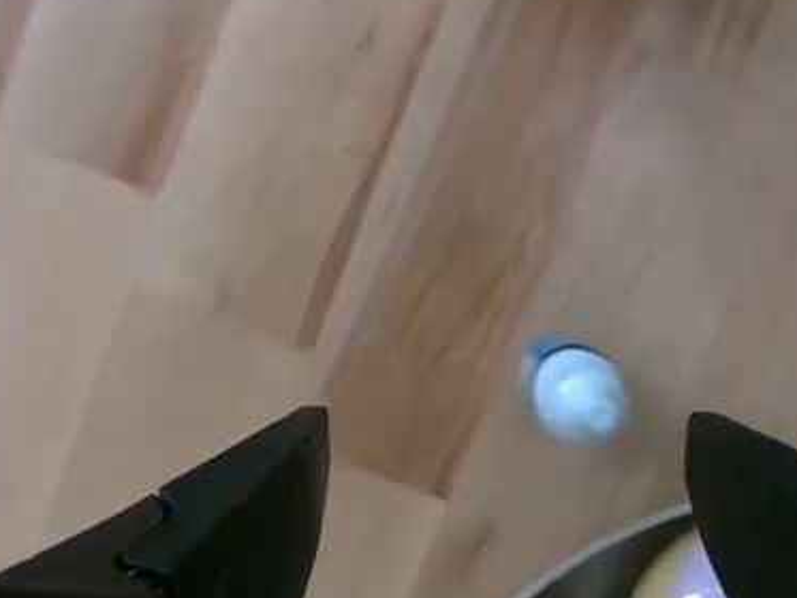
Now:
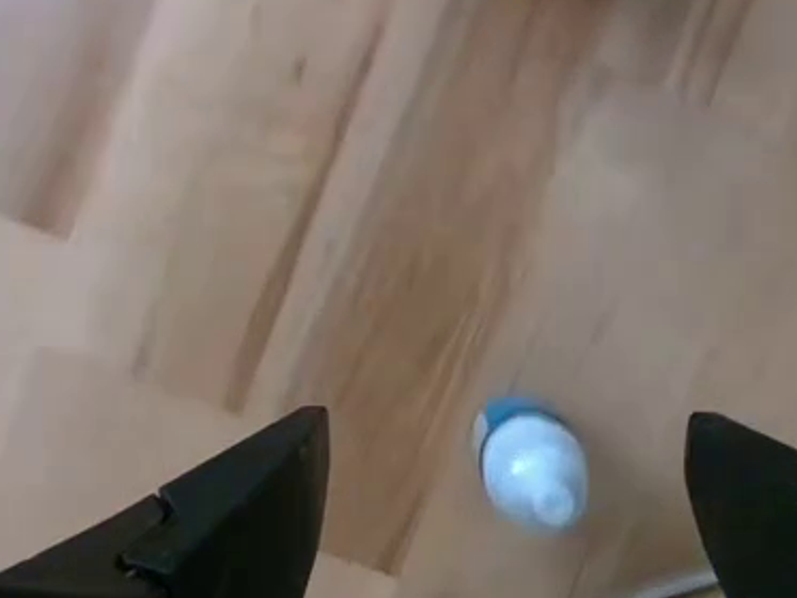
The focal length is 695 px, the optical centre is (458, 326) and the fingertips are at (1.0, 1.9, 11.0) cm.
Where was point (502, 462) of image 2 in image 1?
[549, 388]
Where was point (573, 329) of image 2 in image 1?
[610, 279]
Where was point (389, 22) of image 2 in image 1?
[448, 1]
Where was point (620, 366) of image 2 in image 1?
[652, 311]
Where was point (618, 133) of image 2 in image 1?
[653, 104]
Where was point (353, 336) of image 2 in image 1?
[412, 283]
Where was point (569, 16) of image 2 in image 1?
out of view
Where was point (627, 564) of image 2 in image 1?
[658, 482]
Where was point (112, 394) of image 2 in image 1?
[196, 334]
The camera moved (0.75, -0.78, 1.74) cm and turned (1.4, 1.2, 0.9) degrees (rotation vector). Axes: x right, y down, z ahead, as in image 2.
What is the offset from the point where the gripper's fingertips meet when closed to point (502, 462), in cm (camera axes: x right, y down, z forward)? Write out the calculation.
Match in image 1: (549, 388)
Lens distortion: small
Without the rotation = (549, 388) rotated by (-1.4, -1.2, -0.9) degrees = (536, 404)
Disparity in y = 404 − 462 = -58 px
Pixels from centre = 404 − 326 = 78 px
Depth = (focal length × move down − pixels from centre × move ahead) ÷ disparity = (695 × (-0.78) − 78 × 1.74) ÷ (-58) = (-542.1 − 135.72) ÷ (-58) = -677.82 ÷ (-58) = 11.7 cm
Right of the camera = (x − centre x) × depth ÷ focal length = (502 − 458) × 11.7 ÷ 695 = 0.7 cm
Down from the camera = (y − centre y) × depth ÷ focal length = (462 − 326) × 11.7 ÷ 695 = 2.3 cm
Offset = (right, down, depth) − fingertips = (0.7, 2.3, 11.7) − (1.0, 1.9, 11.0) = (-0.3, 0.4, 0.7) cm
Would the fingertips close on that exact spot? maybe
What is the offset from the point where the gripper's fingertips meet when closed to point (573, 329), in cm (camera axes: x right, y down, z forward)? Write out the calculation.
Match in image 1: (610, 279)
Lens distortion: small
Without the rotation = (610, 279) rotated by (-1.4, -1.2, -0.9) degrees = (594, 294)
Disparity in y = 294 − 329 = -35 px
Pixels from centre = 294 − 326 = -32 px
Depth = (focal length × move down − pixels from centre × move ahead) ÷ disparity = (695 × (-0.78) − (-32) × 1.74) ÷ (-35) = (-542.1 − (-55.68)) ÷ (-35) = -486.42 ÷ (-35) = 13.9 cm
Right of the camera = (x − centre x) × depth ÷ focal length = (573 − 458) × 13.9 ÷ 695 = 2.3 cm
Down from the camera = (y − centre y) × depth ÷ focal length = (329 − 326) × 13.9 ÷ 695 = 0.1 cm
Offset = (right, down, depth) − fingertips = (2.3, 0.1, 13.9) − (1.0, 1.9, 11.0) = (1.3, -1.8, 2.9) cm
Would the fingertips close on that exact spot? no
